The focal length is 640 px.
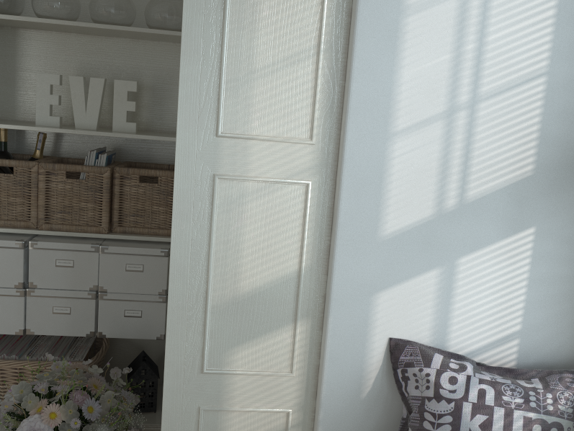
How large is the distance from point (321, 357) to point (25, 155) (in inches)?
69.6

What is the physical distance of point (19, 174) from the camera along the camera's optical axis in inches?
101

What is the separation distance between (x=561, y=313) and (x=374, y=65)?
82 cm

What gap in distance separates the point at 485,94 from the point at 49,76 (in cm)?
176

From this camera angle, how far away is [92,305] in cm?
256

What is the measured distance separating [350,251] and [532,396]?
0.56 m

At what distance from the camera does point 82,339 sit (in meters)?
2.91

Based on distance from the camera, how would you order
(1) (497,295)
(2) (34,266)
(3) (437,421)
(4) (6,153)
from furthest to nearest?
(4) (6,153) > (2) (34,266) > (1) (497,295) > (3) (437,421)

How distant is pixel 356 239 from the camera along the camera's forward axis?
5.22 feet

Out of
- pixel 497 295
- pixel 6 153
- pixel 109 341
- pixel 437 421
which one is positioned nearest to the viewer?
pixel 437 421

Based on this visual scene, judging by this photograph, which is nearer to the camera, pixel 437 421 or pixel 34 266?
pixel 437 421

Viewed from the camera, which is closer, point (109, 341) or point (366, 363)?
point (366, 363)

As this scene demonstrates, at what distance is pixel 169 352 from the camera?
164 centimetres

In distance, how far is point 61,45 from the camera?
276 centimetres

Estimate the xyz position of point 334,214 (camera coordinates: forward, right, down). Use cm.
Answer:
(159, 12, 0)

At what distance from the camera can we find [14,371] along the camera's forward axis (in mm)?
2612

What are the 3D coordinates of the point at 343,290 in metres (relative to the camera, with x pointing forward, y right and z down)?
(1.61, 0.14, 0.19)

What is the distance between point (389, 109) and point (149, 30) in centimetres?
129

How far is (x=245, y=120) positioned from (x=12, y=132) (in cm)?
167

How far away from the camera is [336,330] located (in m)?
1.63

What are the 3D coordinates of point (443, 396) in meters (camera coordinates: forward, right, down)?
(1.54, 0.38, 0.44)

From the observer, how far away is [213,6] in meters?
1.50
